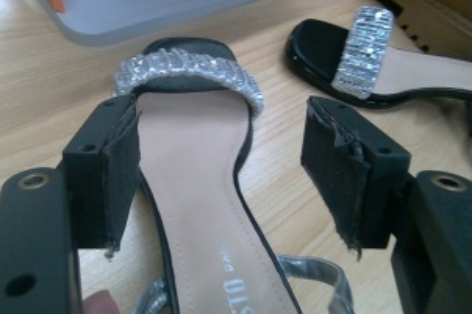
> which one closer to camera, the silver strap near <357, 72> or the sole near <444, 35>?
The silver strap.
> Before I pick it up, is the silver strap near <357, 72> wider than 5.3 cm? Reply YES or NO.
NO.
